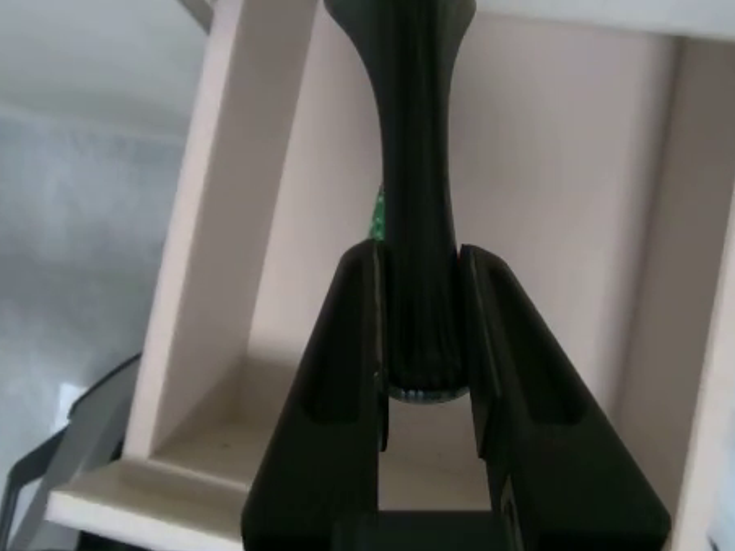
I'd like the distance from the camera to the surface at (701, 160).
Around 36.6 centimeters.
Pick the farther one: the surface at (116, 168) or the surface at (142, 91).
The surface at (116, 168).
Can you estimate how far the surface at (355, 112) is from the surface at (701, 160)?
Around 28.7 centimeters.
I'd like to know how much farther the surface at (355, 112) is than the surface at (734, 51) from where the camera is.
Around 15.0 centimeters.
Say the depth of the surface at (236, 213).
Around 41.0 centimeters.
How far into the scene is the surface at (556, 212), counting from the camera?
Around 47.1 centimeters.
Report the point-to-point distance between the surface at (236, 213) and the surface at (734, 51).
Around 36.5 centimeters.
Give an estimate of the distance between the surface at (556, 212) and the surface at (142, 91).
Around 44.5 centimeters.
